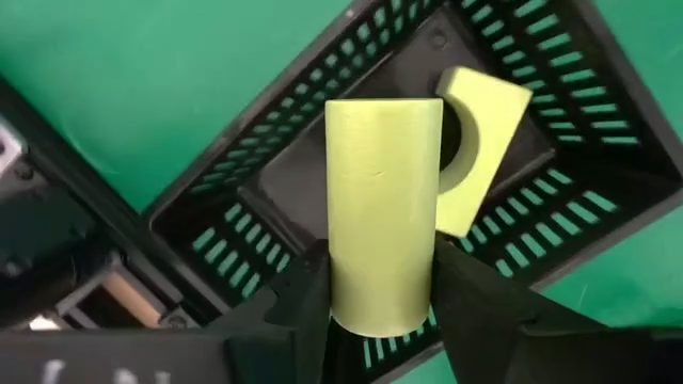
What's the overall length of the yellow block at (382, 132), in m? No need to be exact. Answer: 0.06 metres end to end.
How wide must the gripper open to fit around the yellow block at (382, 132), in m? No need to be exact. Answer: Something like 0.03 metres.
Checking: how far is the yellow block at (382, 132) from my camera right now, in m? No need to be exact. Answer: 0.08 metres, roughly.
